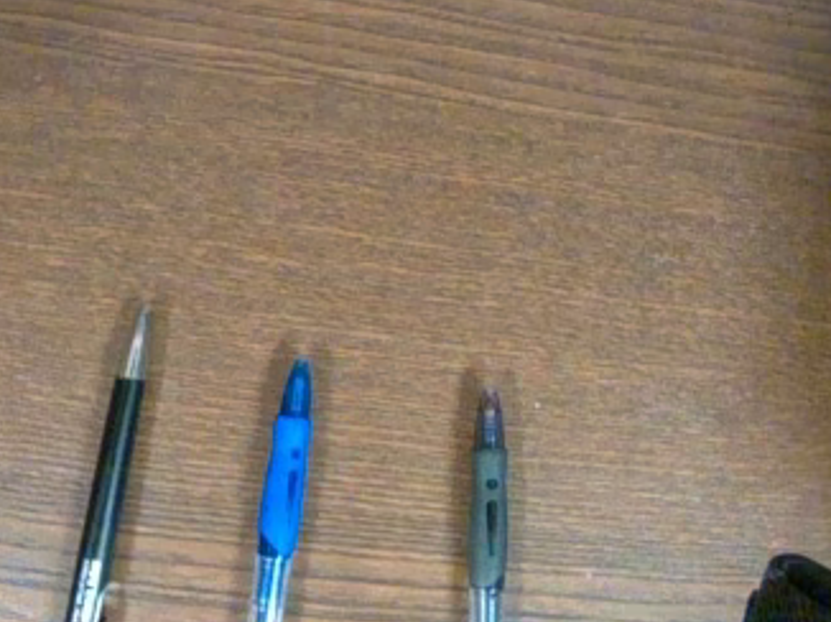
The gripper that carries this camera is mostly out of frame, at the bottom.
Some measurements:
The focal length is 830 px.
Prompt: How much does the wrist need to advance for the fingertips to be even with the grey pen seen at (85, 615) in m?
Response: About 0.11 m.

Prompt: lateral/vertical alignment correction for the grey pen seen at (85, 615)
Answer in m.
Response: Left by 0.08 m / down by 0.11 m.

